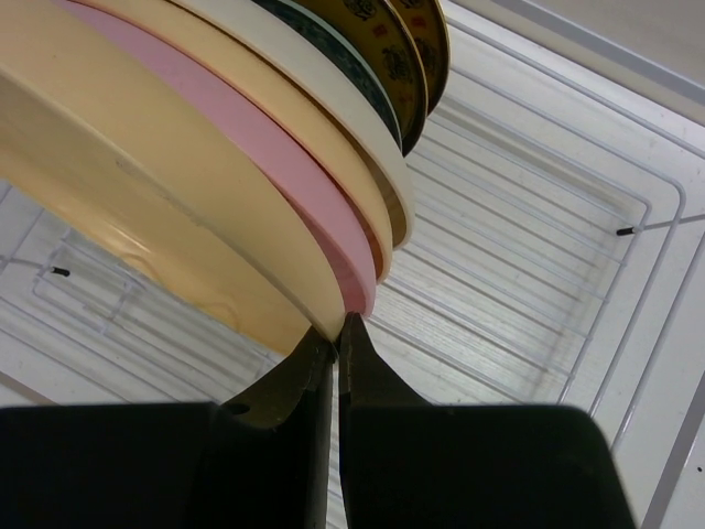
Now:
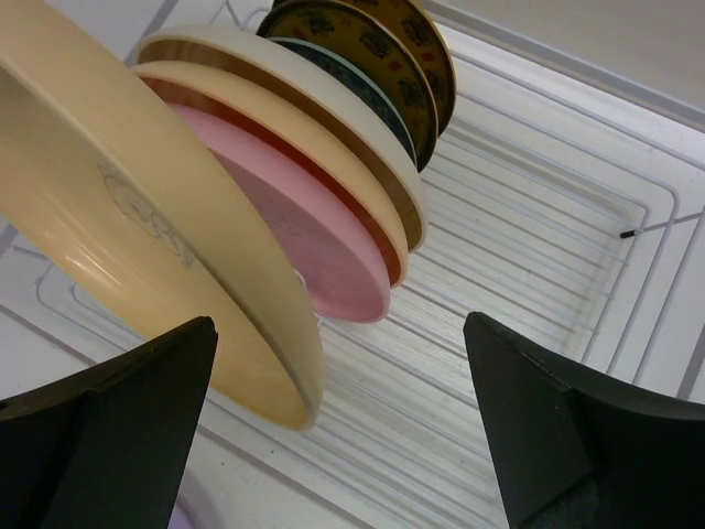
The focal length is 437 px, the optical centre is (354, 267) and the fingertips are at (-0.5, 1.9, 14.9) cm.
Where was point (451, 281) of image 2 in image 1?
[435, 279]
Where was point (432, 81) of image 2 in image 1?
[422, 51]
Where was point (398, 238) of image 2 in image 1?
[382, 230]
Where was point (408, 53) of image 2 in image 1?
[397, 17]
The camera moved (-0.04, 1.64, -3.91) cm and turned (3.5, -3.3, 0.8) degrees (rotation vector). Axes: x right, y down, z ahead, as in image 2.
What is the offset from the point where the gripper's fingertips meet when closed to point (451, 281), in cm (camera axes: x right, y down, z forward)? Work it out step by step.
Match in image 1: (435, 279)
Lens distortion: small
Without the rotation = (435, 279) rotated by (-3.5, 3.3, -0.8) degrees = (462, 305)
Disparity in y = 305 - 281 = 24 px
Pixels from centre = 305 - 267 = 38 px
Depth = (focal length * move down - pixels from centre * move ahead) / disparity = (437 * 1.64 - 38 * (-3.91)) / 24 = (716.68 - (-148.58)) / 24 = 865.26 / 24 = 36.1 cm
Right of the camera = (x - centre x) * depth / focal length = (451 - 354) * 36.1 / 437 = 8.0 cm
Down from the camera = (y - centre y) * depth / focal length = (281 - 267) * 36.1 / 437 = 1.2 cm
Offset = (right, down, depth) - fingertips = (8.0, 1.2, 36.1) - (-0.5, 1.9, 14.9) = (8.5, -0.7, 21.2) cm
Is that point where the fingertips would close? no
